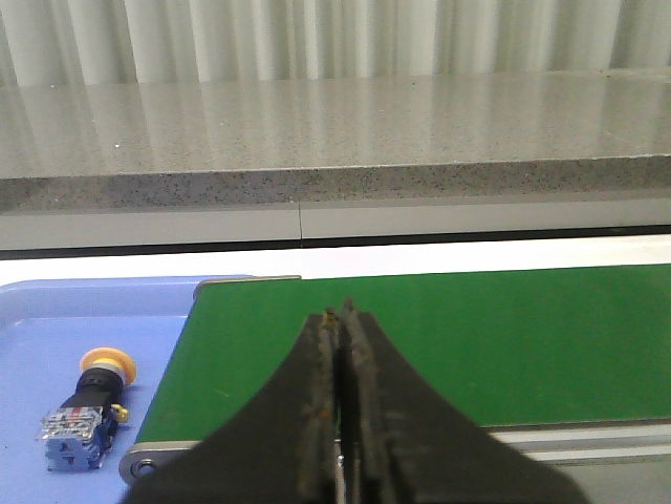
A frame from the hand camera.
<question>Is the blue tray located at x=63, y=315 at a shallower depth than the button located at x=87, y=408? True or false?</question>
<answer>false</answer>
<question>Which of point x=15, y=439 and point x=602, y=149 is at the greater distance from the camera?</question>
<answer>point x=602, y=149</answer>
<question>Depth to the green belt located at x=441, y=336, please. (in centimeters)</question>
<answer>approx. 31.8 cm</answer>
